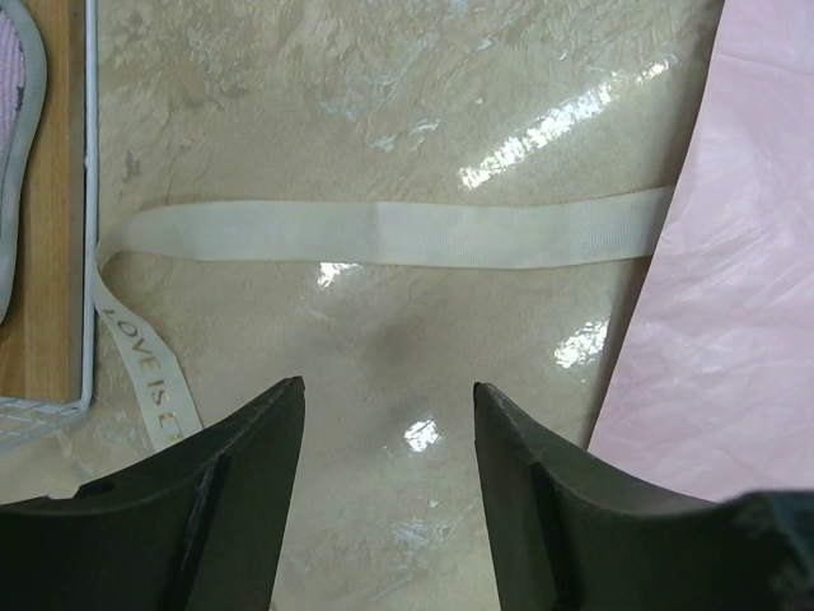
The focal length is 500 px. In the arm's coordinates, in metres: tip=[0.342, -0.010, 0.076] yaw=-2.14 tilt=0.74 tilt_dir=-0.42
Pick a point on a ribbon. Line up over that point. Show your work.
Ribbon: at (394, 236)
Spot straight below the gripper: (413, 350)
Gap right in the image: about -0.007 m
Gap up in the image: about 0.048 m
Image right, in the arm's axes = (cos(yaw), sin(yaw)) = (cos(-2.14), sin(-2.14)) = (-0.539, -0.842)
Image up, in the arm's axes = (-sin(yaw), cos(yaw)) = (0.842, -0.539)
Move = gap right * image right + gap up * image up = -0.007 * (-0.539, -0.842) + 0.048 * (0.842, -0.539) = (0.044, -0.020) m
New position = tip + move = (0.342, -0.010) + (0.044, -0.020) = (0.386, -0.030) m
Distance to move = sqrt(0.044^2 + (-0.020)^2) = 0.048 m
Lined up already (within 0.02 m)? 0.048 >= 0.02, so no
